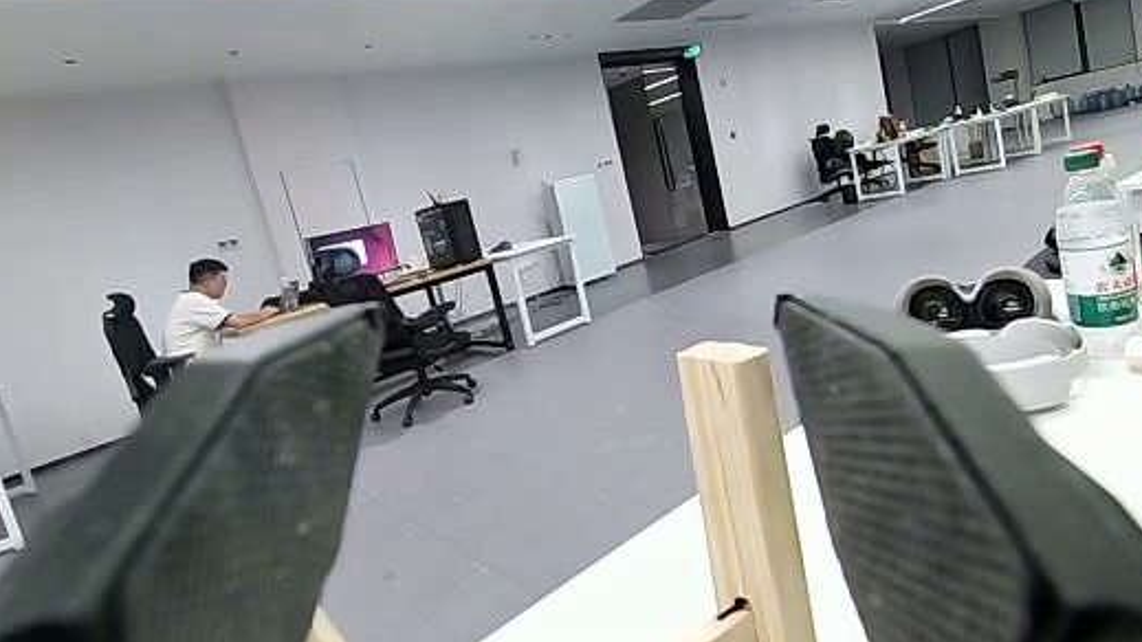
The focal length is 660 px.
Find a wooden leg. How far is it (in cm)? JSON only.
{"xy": [729, 392], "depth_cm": 22.5}
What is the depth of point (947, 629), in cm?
6.4
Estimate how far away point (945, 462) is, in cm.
6.2
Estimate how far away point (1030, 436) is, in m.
0.06
